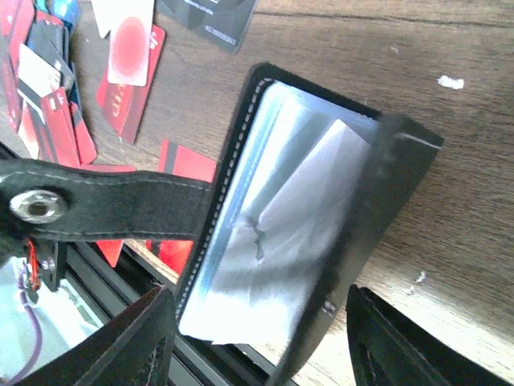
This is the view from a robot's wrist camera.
Relative to the jaws, the side-to-side position of the metal snap stud located at (38,207) is 5.0 cm left.
The gripper's remaining advance to be level with the dark card located at (220,20) is 12.9 cm.
To be in line with the dark card located at (220,20), the fingertips should slide 2.3 cm left.
Your fingertips get to the red credit card located at (122,102) if you move the hand 10.8 cm left, 3.2 cm up and 17.7 cm forward.
To point right at the metal snap stud located at (38,207), the image-frame shift for the gripper is up.
